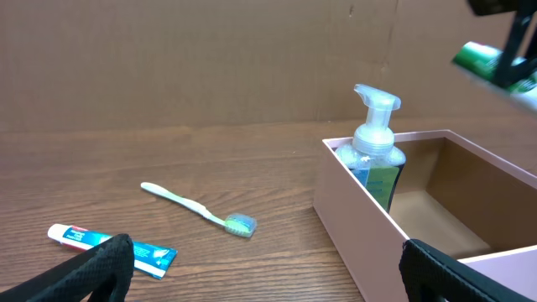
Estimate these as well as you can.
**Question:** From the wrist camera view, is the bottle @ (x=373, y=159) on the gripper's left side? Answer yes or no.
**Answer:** no

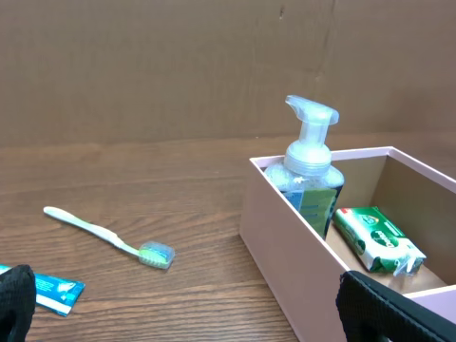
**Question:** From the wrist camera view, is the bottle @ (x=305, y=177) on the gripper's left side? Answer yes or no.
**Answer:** no

